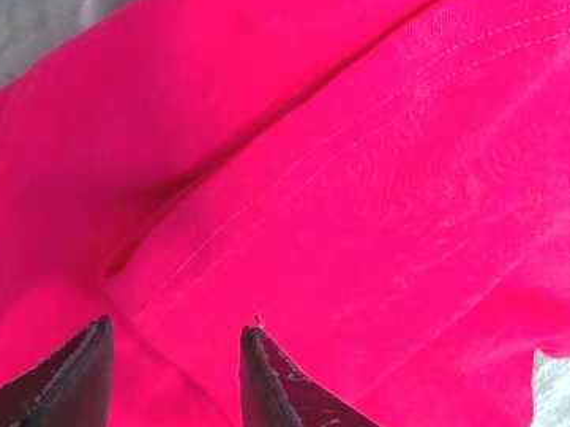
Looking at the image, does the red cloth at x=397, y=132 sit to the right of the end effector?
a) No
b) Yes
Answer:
b
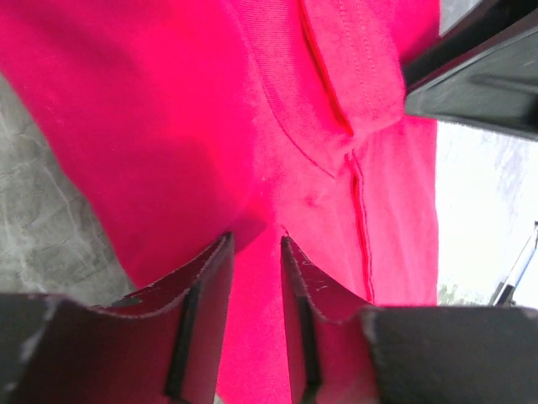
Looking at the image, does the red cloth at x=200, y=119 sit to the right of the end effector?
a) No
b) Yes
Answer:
a
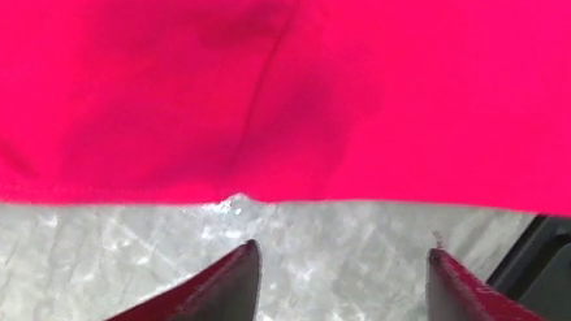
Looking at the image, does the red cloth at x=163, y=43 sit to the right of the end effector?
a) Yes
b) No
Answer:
b
